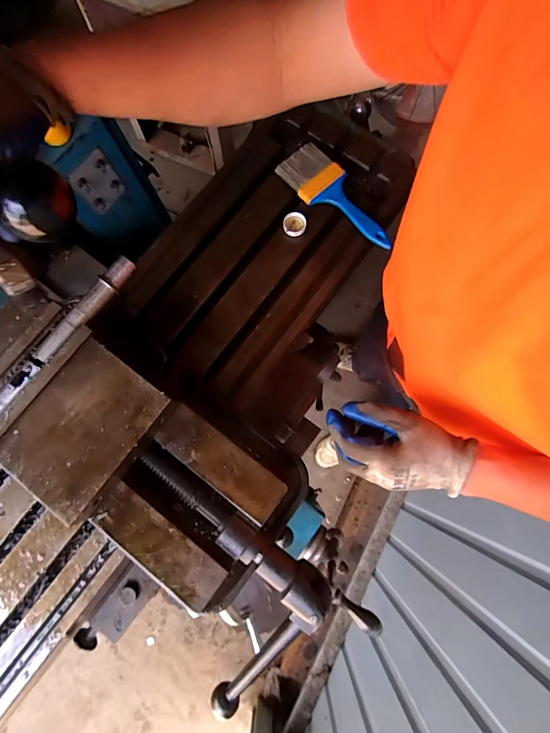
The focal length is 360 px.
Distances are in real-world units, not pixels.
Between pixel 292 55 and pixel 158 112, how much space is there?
0.13 meters

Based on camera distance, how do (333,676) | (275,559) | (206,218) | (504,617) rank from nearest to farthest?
(275,559)
(206,218)
(504,617)
(333,676)

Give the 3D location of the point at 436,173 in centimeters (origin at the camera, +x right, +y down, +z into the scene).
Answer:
(11.8, -14.1, 25.9)

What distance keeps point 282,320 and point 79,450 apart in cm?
28.5

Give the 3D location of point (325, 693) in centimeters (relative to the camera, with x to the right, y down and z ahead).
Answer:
(13.9, 92.3, 103.4)

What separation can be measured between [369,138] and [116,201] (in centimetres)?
53.0

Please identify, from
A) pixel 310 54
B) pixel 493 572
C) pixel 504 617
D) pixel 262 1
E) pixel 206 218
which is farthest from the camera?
pixel 493 572

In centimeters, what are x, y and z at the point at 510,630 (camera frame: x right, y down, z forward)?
(37.5, 42.3, 58.7)

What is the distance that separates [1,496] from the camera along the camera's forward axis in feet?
1.45

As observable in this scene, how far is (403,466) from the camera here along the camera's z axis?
0.35m

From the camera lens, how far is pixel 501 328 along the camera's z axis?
272mm

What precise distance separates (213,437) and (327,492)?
1062 millimetres

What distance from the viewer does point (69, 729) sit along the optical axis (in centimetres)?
113.7

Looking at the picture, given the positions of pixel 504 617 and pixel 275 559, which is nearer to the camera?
pixel 275 559

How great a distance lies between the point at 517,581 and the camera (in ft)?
2.05

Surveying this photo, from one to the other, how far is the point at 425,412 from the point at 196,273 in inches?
14.02

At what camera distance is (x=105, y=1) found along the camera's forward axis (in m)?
1.03

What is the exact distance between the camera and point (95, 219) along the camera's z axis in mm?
744

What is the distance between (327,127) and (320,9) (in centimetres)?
27.3

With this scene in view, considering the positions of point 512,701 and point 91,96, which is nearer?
point 91,96

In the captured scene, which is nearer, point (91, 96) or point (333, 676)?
point (91, 96)

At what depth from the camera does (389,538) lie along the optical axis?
45.69 inches

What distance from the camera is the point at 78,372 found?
36.1cm
